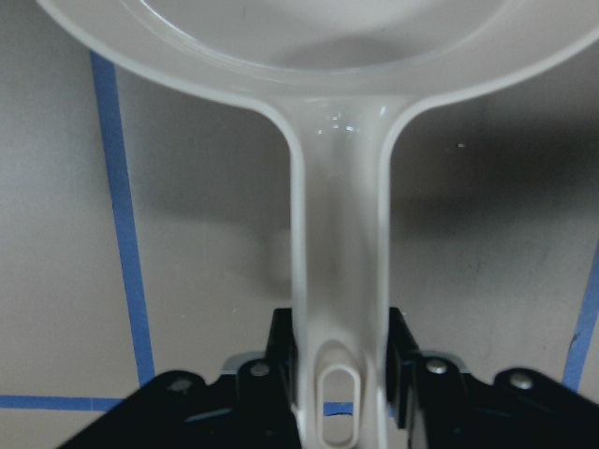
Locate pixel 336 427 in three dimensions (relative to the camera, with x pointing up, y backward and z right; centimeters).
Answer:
(-10.8, -23.0, 1.5)

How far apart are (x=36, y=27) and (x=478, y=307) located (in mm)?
243

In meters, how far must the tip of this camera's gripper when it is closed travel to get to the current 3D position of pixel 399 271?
0.072

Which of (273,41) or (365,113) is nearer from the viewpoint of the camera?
(365,113)

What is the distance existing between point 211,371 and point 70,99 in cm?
15.5

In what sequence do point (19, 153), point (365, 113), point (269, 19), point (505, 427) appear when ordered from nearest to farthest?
point (505, 427) < point (365, 113) < point (269, 19) < point (19, 153)

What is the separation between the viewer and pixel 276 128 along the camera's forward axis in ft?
0.646

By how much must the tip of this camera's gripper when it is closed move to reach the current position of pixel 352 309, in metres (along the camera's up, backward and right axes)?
(0.007, -0.002, 0.005)

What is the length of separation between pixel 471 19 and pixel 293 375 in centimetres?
15.5

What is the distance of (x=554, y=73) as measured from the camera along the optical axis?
18.7 cm

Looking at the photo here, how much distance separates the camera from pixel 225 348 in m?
0.237

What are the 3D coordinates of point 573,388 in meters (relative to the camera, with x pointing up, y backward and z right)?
(-0.093, -0.245, 0.150)

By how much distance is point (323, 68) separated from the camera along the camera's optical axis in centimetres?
18.9

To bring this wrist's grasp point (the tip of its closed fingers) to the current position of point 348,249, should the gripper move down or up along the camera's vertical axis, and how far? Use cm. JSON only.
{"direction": "up", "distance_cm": 2.9}

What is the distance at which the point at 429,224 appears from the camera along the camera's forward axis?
0.211m

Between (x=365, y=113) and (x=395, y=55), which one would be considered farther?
(x=395, y=55)

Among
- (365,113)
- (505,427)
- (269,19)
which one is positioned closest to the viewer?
(505,427)

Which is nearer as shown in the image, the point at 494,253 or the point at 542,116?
the point at 542,116

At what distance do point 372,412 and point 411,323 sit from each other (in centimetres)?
8.6

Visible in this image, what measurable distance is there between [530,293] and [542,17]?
0.429 feet

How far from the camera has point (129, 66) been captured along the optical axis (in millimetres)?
152

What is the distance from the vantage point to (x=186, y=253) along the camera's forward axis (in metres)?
0.218

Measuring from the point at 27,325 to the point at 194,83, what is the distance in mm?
169

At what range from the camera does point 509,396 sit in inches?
3.96

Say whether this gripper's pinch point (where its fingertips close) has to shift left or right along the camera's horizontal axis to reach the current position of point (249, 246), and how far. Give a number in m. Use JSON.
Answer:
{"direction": "left", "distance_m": 0.040}

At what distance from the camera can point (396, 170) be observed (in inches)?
7.97

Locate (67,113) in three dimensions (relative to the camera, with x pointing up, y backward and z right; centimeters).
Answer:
(4.9, -19.5, -10.7)
